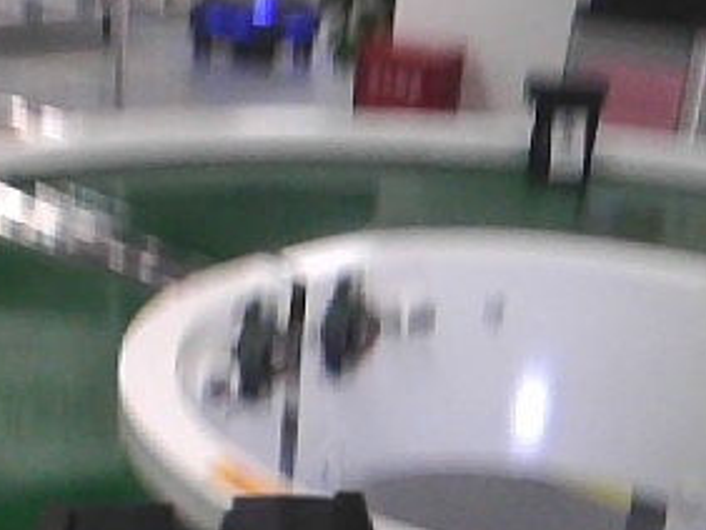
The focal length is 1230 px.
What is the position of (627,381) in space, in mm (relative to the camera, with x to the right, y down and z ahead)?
(249, 108, 1180)

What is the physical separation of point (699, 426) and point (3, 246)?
2.179ft

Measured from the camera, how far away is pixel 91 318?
100.6 cm

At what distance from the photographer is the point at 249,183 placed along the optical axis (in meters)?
1.49

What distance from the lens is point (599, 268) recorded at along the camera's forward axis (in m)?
1.18

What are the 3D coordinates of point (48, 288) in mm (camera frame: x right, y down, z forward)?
(-269, 22, 1071)

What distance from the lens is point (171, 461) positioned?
0.70 metres

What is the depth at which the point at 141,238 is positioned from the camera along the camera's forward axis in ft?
4.05

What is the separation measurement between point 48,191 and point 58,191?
1.1 centimetres

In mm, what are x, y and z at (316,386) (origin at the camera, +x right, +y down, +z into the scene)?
(-33, 110, 1115)

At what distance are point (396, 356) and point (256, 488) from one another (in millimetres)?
478

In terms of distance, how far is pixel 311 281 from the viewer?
1076mm

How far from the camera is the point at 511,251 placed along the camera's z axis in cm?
118.5

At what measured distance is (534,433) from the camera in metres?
1.21

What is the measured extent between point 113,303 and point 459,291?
0.33 metres

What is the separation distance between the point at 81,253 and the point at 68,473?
1.465 ft

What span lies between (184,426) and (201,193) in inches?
27.64

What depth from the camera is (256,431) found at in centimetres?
106.2
